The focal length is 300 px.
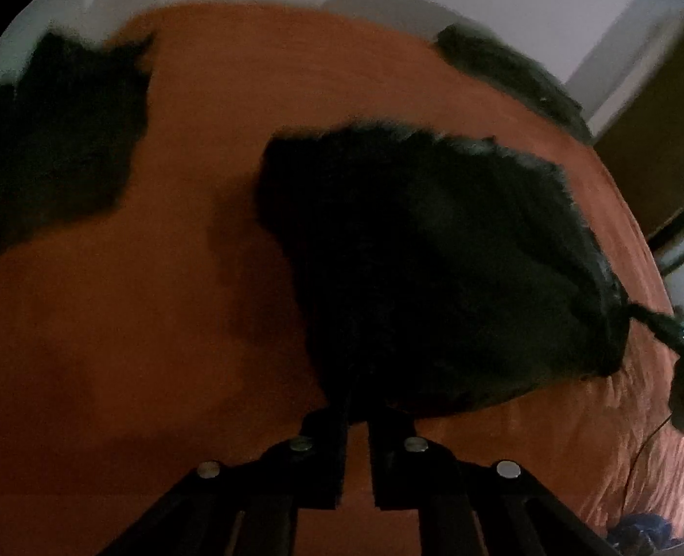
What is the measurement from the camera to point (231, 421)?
165 mm

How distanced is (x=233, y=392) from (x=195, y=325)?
5.2 centimetres

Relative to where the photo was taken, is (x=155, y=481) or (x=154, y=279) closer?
(x=155, y=481)

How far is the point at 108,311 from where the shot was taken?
175 mm

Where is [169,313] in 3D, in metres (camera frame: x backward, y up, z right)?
(-0.185, -0.022, -0.122)

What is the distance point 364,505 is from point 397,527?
0.03m

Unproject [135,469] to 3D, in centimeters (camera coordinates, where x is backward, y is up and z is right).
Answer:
(-12.9, -11.9, -13.8)

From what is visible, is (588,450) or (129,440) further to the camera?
(588,450)

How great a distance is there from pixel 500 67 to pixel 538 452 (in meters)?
0.79

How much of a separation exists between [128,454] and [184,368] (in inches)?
3.00

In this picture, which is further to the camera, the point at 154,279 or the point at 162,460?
the point at 154,279

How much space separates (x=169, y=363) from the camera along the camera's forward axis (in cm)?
17.2

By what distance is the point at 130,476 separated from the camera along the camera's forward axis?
0.13 meters

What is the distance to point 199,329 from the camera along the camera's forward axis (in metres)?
0.18

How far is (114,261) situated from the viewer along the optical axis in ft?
0.62

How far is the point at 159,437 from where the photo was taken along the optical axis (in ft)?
0.48

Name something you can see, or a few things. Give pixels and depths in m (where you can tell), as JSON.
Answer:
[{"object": "orange bed sheet", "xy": [141, 342], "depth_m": 0.172}, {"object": "black garment", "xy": [433, 268]}]

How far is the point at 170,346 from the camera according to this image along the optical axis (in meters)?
0.18
